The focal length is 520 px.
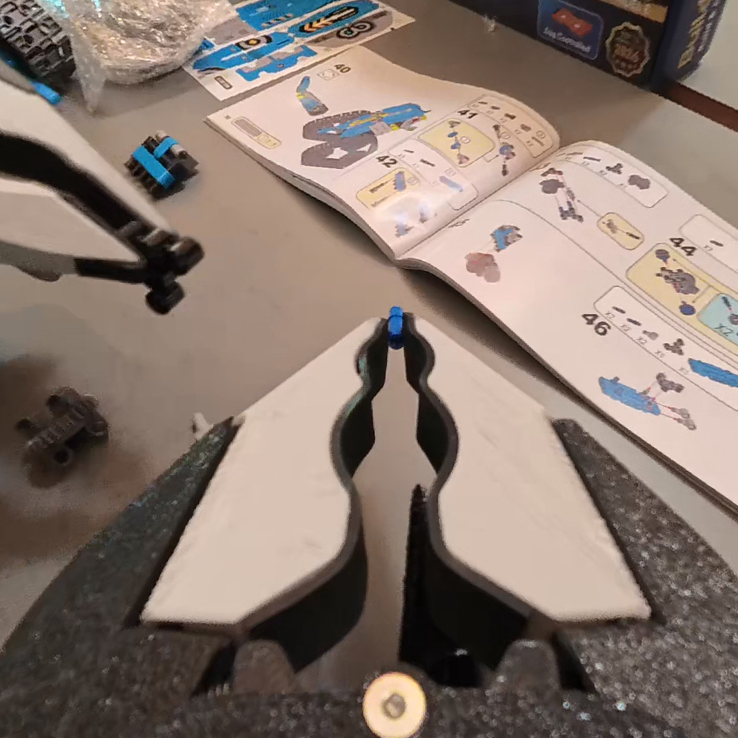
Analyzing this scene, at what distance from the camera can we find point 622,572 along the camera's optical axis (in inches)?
2.61

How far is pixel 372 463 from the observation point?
0.196 metres

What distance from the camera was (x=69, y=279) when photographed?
0.272 meters

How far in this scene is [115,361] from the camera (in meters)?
0.238

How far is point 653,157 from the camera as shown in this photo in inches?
11.17

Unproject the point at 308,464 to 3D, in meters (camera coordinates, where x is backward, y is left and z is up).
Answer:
(-0.087, 0.010, -0.016)

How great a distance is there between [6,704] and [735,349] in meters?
0.244

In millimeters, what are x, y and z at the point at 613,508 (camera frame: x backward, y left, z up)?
(-75, -37, -21)

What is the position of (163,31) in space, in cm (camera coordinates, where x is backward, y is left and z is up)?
(-35.5, 13.4, 22.2)

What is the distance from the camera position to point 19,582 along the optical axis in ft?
0.608

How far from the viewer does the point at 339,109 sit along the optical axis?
33.4cm

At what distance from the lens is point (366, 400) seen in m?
0.103

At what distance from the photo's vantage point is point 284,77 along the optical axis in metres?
0.371
